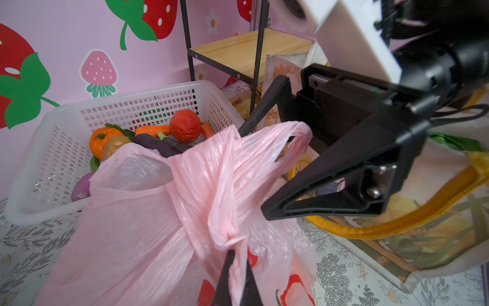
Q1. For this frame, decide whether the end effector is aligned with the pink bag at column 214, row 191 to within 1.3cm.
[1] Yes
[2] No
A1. 2

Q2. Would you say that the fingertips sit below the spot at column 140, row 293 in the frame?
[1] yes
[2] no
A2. 2

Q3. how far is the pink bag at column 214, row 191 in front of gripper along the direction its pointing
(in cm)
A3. 1.7cm

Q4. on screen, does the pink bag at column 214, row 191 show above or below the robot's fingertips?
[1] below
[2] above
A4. 2

